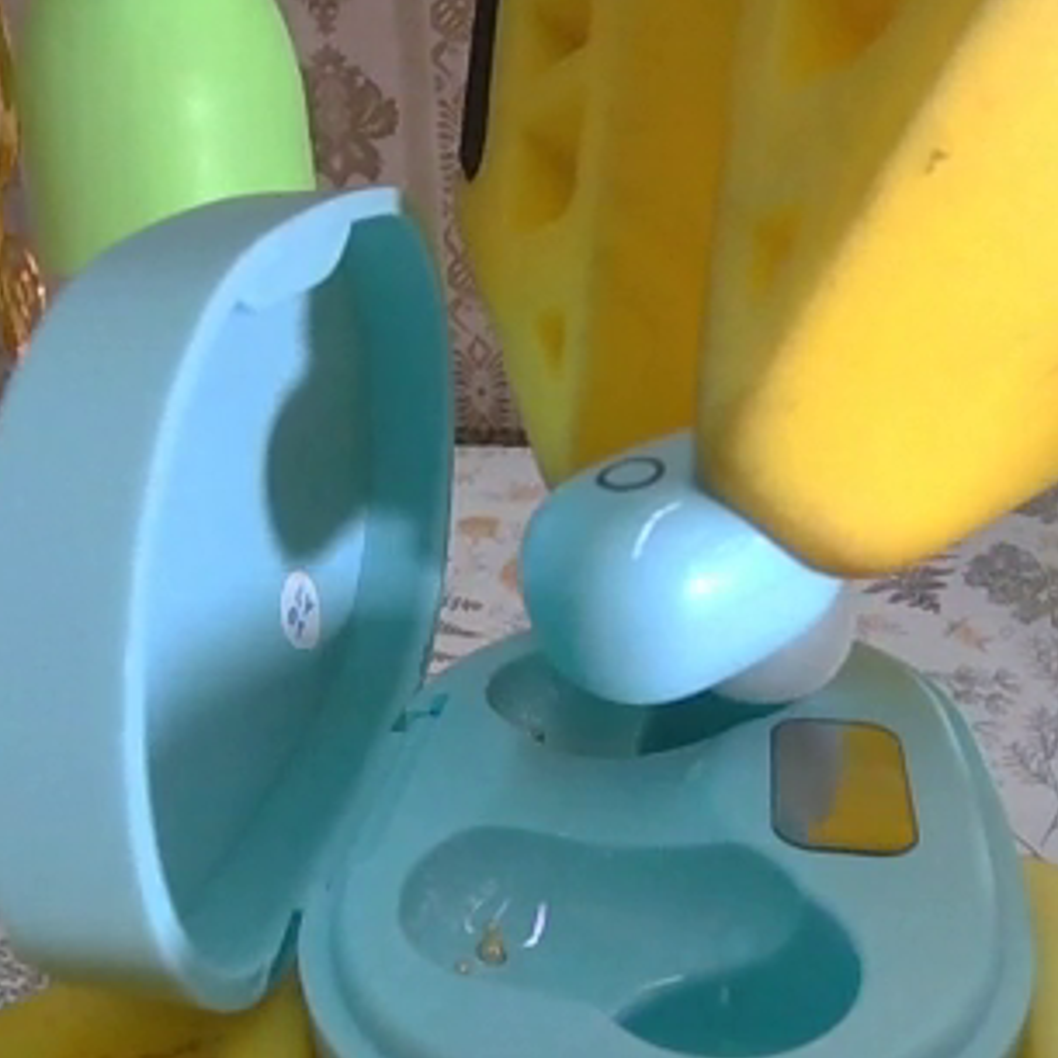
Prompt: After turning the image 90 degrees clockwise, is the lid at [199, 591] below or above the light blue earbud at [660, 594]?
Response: above

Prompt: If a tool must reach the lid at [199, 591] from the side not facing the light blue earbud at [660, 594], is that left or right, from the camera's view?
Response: left

